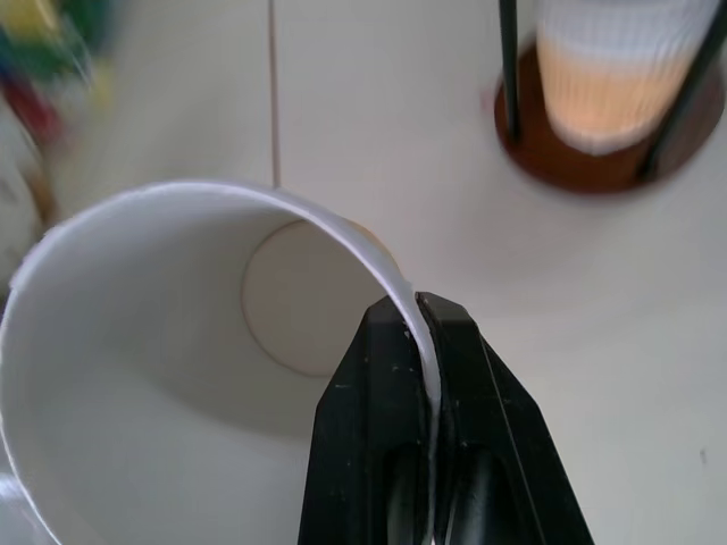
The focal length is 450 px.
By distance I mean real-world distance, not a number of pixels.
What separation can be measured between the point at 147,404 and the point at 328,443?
6.4 centimetres

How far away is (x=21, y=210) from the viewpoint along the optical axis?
0.265 meters

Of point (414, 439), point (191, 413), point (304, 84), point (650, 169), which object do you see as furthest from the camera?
point (304, 84)

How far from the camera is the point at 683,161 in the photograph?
0.194 meters

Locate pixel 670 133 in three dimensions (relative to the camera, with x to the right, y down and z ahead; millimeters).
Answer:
(128, -59, 184)

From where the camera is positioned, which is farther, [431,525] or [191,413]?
[191,413]

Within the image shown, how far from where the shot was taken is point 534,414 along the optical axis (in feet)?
0.209

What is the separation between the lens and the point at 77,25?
11.38 inches

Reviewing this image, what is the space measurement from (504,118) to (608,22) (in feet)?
0.264

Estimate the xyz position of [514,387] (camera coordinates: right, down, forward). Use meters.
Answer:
(0.022, 0.017, 0.066)

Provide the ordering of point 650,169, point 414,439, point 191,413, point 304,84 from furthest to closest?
point 304,84 → point 650,169 → point 191,413 → point 414,439

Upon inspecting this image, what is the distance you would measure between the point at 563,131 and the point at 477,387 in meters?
0.182

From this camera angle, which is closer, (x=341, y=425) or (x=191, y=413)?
(x=341, y=425)

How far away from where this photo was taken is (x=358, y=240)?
7.2 cm

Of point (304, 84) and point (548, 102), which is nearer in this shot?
point (548, 102)

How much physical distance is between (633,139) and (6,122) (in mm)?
334

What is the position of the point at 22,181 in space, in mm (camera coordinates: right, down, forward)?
(-206, -56, 266)

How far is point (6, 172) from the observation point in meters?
0.247

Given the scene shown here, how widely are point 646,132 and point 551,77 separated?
5.0 cm

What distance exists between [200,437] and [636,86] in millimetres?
188

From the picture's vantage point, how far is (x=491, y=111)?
0.229 meters

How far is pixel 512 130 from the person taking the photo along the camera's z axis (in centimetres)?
21.8

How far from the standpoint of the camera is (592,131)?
0.643ft
